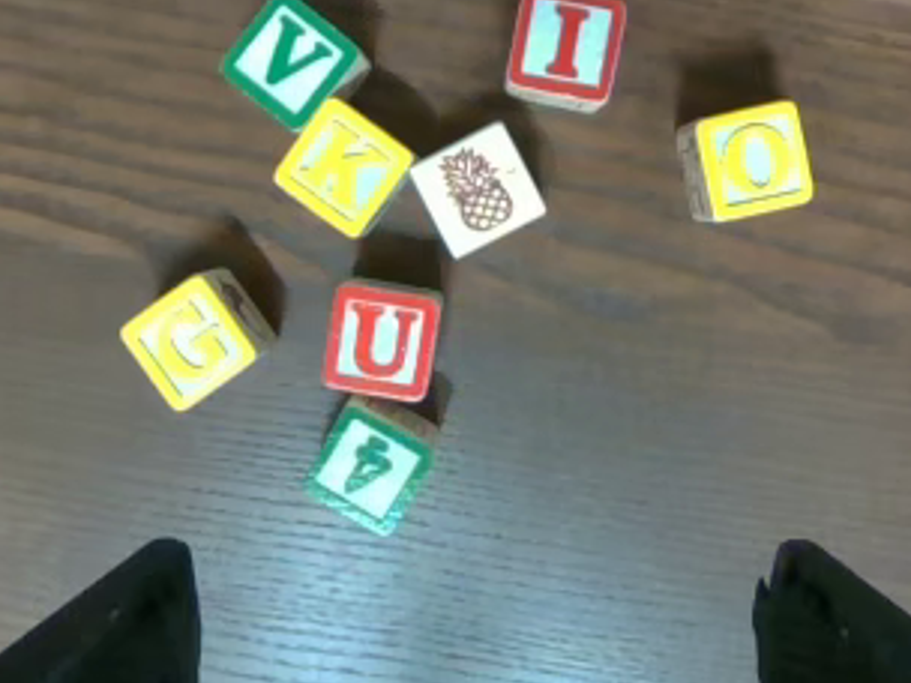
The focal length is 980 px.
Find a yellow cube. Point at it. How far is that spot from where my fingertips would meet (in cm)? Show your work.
Where the fingertips would meet: pixel (461, 597), depth ≈ 9.5 cm
Yellow cube: pixel (202, 331), depth ≈ 28.1 cm
Forward = object depth − fingertip depth = 28.1 − 9.5 = 18.6 cm
Right of the fingertips ≈ -7.7 cm
Down from the fingertips ≈ -1.1 cm
Distance = √(forward² + right² + down²) = √(18.6² + (-7.7)² + (-1.1)²) = 20.2 cm
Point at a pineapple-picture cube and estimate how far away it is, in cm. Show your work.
Location: (474, 187)
Edges: (431, 214), (525, 167)
Span in the image = √((525 − 431)² + (214 − 167)²) = 105 px
Real span ≈ 3.0 cm
Distance = focal length × real span ÷ span in the image = 980 × 3.0 ÷ 105 = 28.0 cm
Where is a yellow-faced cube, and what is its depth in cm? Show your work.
Location: (741, 148)
Edges: (687, 176), (803, 149)
Span in the image = √((803 − 687)² + (176 − 149)²) = 119 px
Real span ≈ 3.3 cm
Distance = focal length × real span ÷ span in the image = 980 × 3.3 ÷ 119 = 27.2 cm
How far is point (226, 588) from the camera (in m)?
0.316
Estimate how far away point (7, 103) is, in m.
0.309
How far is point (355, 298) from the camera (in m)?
0.281
